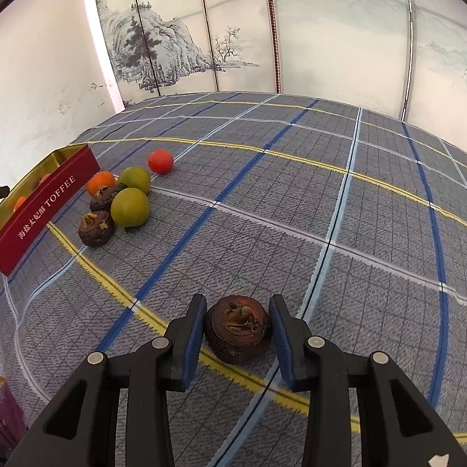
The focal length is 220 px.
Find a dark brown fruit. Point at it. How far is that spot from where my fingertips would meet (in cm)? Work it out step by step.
Where the fingertips would meet: pixel (239, 305), depth ≈ 12.9 cm
Dark brown fruit: pixel (237, 332), depth ≈ 10.2 cm
Ahead = object depth − fingertip depth = 10.2 − 12.9 = -2.7 cm
Right of the fingertips ≈ -0.1 cm
Down from the fingertips ≈ 0.7 cm
Straight-line distance = √(ahead² + right² + down²) = √((-2.7)² + (-0.1)² + 0.7²) = 2.8 cm
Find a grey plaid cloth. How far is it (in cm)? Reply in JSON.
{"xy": [310, 180], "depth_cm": 20.9}
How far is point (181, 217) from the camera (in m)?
0.191
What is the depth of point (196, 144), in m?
0.291
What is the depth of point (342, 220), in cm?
17.0
